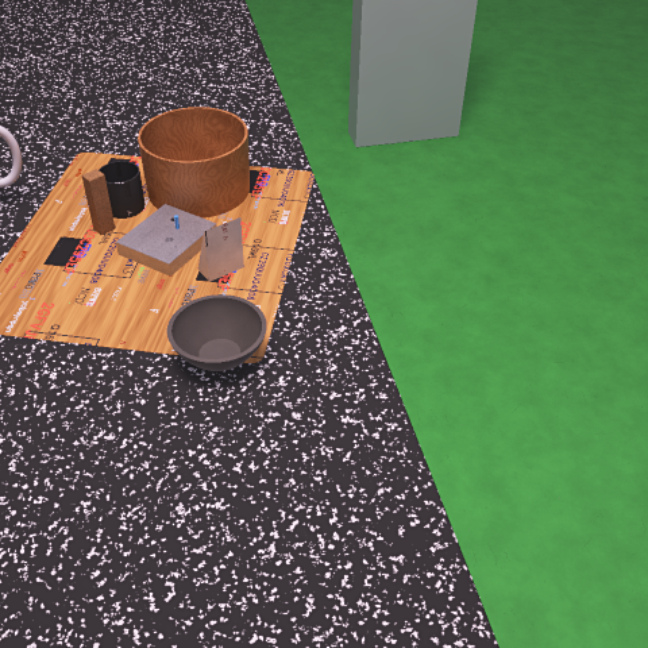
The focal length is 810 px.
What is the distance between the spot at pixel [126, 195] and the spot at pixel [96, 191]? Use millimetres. 46
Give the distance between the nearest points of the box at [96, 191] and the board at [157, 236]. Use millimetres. 33
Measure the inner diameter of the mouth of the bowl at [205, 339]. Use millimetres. 81
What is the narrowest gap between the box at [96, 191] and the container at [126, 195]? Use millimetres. 11
